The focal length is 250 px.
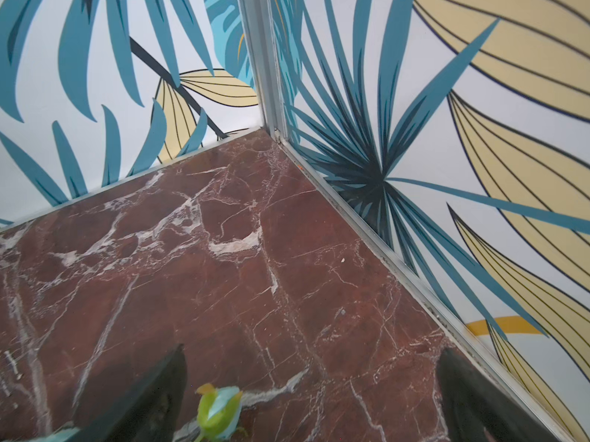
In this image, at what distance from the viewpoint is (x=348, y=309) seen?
252 millimetres

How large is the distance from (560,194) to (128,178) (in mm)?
504

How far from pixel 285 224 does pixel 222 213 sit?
88 mm

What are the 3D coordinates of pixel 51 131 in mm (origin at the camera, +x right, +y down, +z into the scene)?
(-320, -111, 349)

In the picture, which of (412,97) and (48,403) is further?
(48,403)

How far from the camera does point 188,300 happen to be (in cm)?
27.4

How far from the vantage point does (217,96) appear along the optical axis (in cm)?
42.5

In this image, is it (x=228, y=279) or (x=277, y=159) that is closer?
(x=228, y=279)

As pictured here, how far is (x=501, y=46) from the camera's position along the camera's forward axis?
0.452 feet

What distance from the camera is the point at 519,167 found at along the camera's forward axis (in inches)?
6.18

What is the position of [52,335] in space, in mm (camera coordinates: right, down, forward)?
(-239, 106, 265)

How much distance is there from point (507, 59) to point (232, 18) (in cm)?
36.7

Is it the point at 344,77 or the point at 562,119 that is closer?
the point at 562,119

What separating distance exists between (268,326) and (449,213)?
19.9 cm

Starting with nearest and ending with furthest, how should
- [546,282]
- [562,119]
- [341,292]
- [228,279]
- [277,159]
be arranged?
[562,119], [546,282], [341,292], [228,279], [277,159]

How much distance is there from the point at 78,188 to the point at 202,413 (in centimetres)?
39.2

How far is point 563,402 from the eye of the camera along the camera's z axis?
0.205 meters

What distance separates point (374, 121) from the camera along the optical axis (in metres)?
0.260

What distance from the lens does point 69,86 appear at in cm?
33.1

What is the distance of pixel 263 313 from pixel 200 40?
0.362 m

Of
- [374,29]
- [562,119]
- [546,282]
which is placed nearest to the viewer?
[562,119]

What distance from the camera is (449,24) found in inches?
6.19

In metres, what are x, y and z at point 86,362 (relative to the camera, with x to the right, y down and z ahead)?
(-0.192, 0.122, 0.247)
